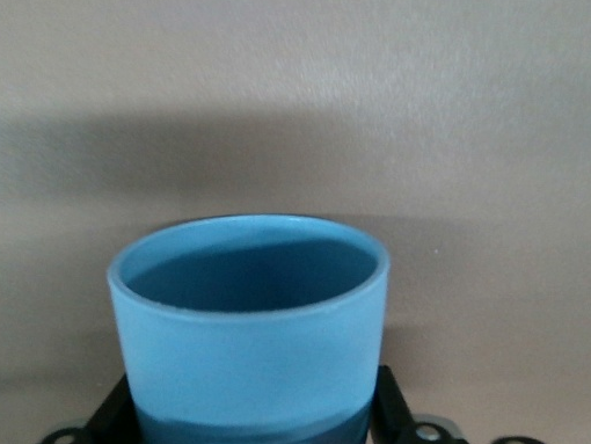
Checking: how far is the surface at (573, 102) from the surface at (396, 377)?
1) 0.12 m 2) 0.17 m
1

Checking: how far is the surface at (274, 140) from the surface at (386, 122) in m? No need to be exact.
0.04 m

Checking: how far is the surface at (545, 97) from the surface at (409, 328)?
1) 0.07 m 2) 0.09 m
2

